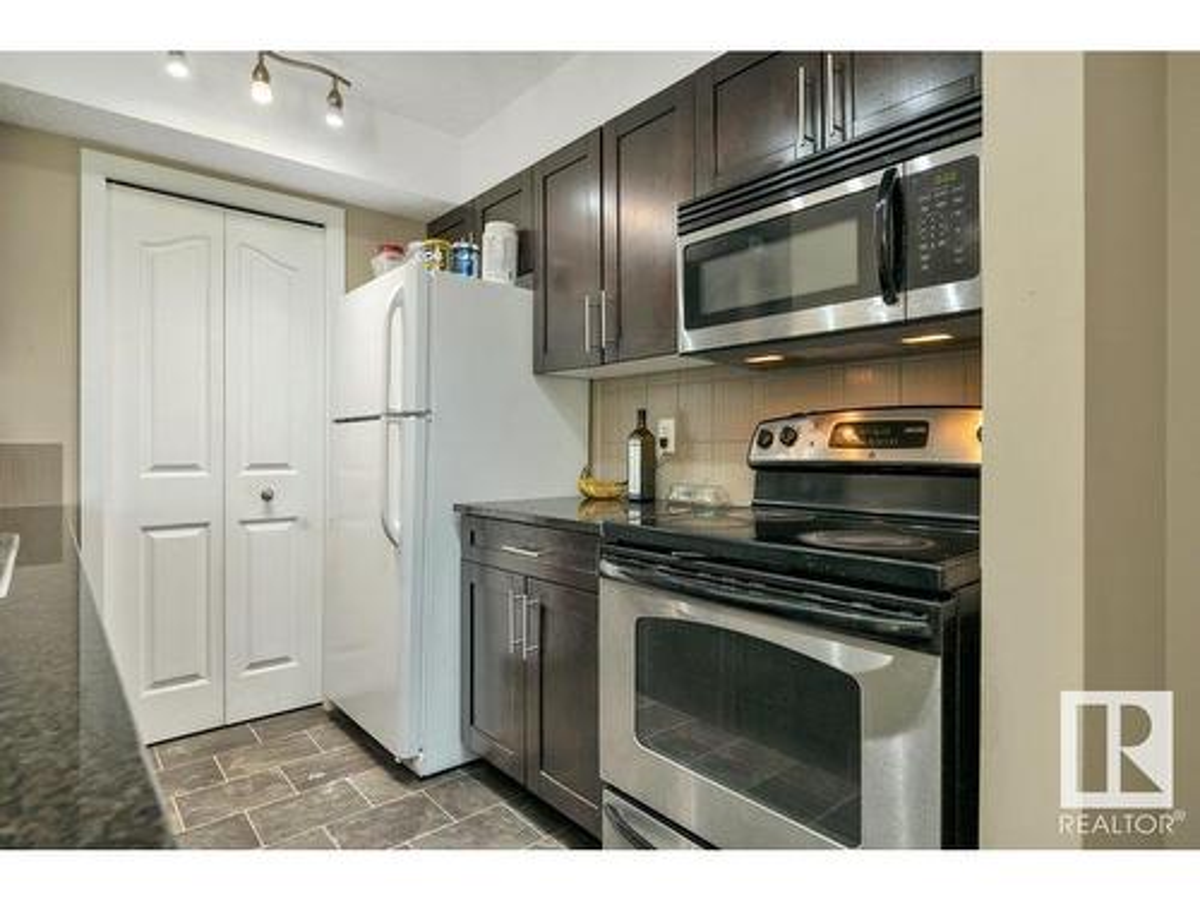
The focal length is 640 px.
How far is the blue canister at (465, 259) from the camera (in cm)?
236.7
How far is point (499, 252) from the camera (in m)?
2.41
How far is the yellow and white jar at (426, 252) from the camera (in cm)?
242.8
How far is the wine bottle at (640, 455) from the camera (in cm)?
222.7
